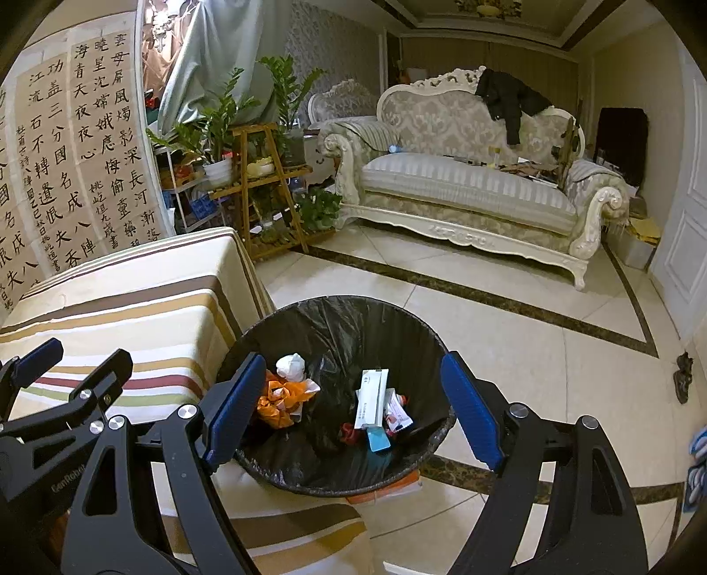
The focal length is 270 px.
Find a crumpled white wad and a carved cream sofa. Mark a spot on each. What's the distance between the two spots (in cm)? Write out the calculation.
Crumpled white wad: pixel (290, 366), depth ≈ 34.4 cm
Carved cream sofa: pixel (464, 189), depth ≈ 126.4 cm
Difference in the image plane ≈ 88.4 cm
Depth difference = 126.4 − 34.4 = 92.0 cm
Straight-line distance = √(difference in the image plane² + depth difference²) = √(88.4² + 92.0²) = 127.6 cm
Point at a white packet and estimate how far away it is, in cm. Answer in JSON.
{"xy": [372, 396], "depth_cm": 33.2}
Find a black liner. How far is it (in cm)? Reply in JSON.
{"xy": [345, 327], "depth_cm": 37.8}
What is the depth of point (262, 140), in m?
1.170
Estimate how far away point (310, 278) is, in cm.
138.1
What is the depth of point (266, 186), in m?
1.344
